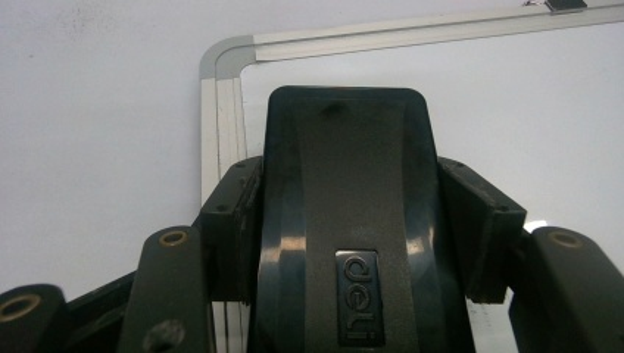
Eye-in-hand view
1. Work out how far the board eraser at (349,191) is from the camera's viewpoint.
0.082 metres.
2. How much is the distance from the board eraser at (349,191) to the surface at (618,143)?
0.122 metres.
3. what depth is the surface at (440,184) at
0.087 metres.
